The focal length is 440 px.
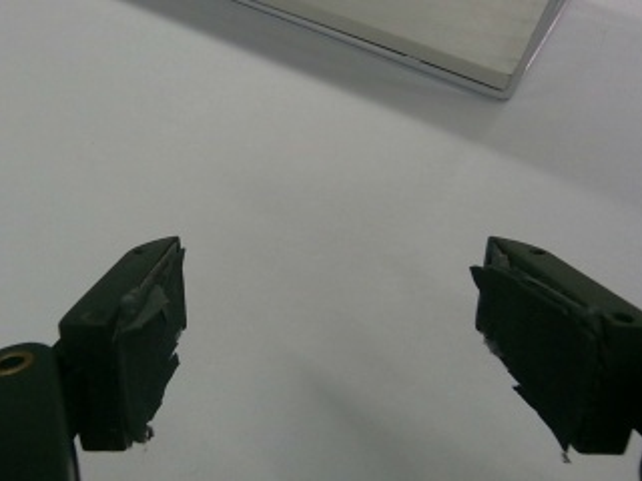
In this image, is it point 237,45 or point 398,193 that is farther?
point 237,45

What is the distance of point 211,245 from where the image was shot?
0.184 m

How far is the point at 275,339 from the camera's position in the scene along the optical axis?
0.529 feet

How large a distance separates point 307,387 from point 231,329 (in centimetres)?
3.6

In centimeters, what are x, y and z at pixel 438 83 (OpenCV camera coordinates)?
(6.8, -9.2, 25.8)

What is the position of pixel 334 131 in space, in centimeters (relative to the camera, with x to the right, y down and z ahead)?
(0.6, -5.7, 23.0)

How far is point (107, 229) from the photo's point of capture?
18.5 cm

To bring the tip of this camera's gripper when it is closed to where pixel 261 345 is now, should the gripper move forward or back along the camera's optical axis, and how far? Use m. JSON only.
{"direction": "forward", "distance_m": 0.047}

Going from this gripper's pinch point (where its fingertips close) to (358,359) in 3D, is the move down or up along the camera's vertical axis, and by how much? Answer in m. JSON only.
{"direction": "down", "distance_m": 0.035}

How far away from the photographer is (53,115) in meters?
0.225

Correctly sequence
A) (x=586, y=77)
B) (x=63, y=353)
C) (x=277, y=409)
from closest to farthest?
1. (x=63, y=353)
2. (x=277, y=409)
3. (x=586, y=77)

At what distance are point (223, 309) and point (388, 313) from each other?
0.064m

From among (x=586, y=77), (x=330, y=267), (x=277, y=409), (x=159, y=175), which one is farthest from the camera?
(x=586, y=77)

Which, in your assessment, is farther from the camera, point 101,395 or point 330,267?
point 330,267

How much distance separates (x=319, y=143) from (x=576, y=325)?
0.556 feet

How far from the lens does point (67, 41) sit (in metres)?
0.265

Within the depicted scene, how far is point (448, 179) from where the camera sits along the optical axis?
21.4cm

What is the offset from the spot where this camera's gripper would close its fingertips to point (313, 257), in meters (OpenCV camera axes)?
(-0.005, -0.001, 0.071)

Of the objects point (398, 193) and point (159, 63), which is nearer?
point (398, 193)

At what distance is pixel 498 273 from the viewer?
0.092 m

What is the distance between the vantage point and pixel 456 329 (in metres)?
0.169

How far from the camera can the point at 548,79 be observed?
0.266 metres

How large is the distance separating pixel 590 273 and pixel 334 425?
0.415ft

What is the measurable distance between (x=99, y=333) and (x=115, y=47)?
260mm

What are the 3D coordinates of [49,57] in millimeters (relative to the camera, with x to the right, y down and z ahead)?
(-166, -112, 254)

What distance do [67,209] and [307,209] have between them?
0.109 meters

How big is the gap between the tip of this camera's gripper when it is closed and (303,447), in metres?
0.066
